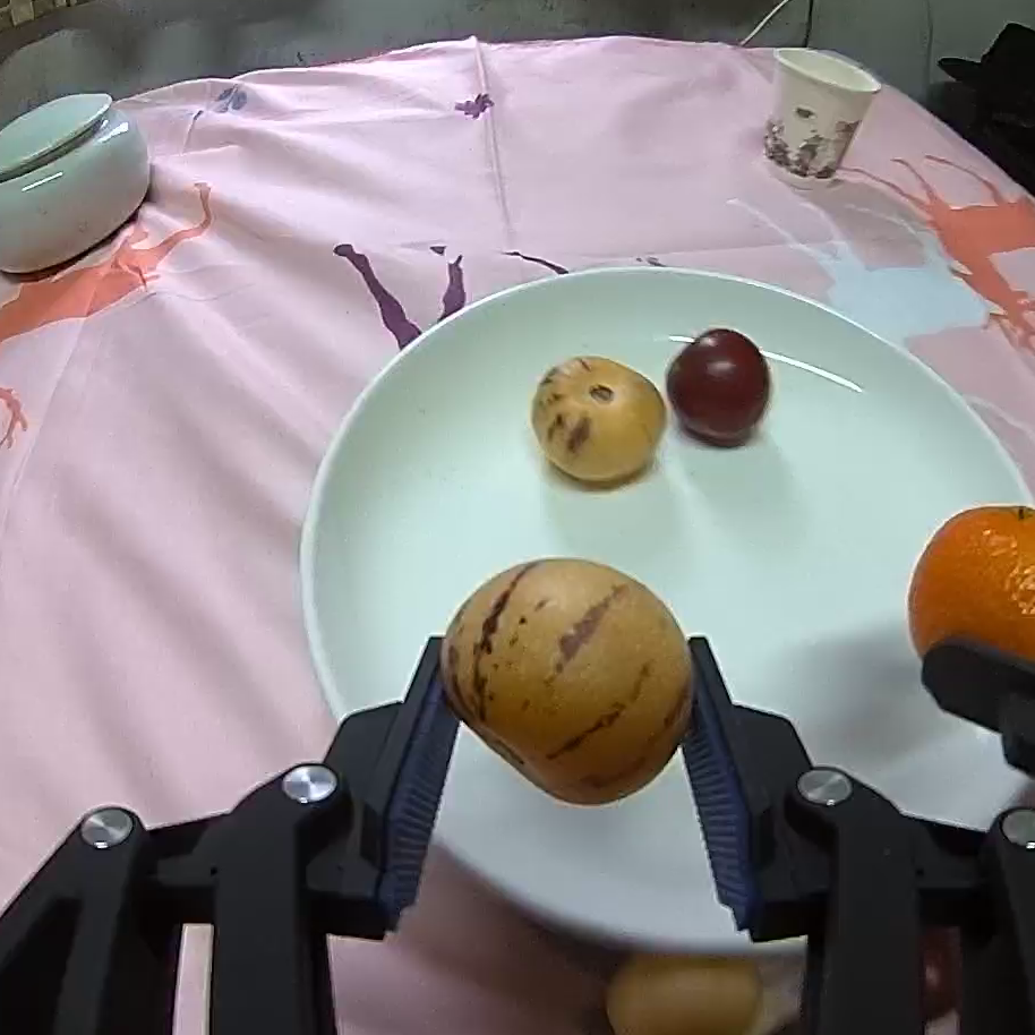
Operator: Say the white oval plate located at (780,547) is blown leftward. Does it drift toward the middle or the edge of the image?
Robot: the middle
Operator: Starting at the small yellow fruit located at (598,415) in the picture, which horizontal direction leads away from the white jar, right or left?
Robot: right
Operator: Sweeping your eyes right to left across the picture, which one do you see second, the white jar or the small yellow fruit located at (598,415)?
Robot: the white jar
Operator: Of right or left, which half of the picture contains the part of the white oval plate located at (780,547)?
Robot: right
